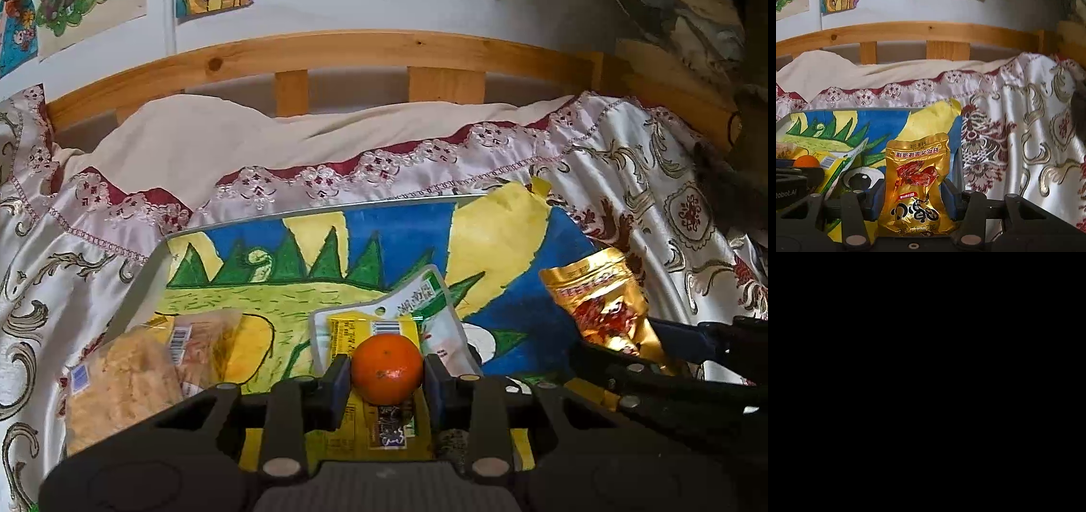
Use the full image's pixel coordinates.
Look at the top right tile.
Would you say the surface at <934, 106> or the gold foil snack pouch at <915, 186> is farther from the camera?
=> Farther: the surface at <934, 106>
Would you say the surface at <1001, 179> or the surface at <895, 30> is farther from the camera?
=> Farther: the surface at <895, 30>
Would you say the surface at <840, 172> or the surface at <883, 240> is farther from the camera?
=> Farther: the surface at <840, 172>
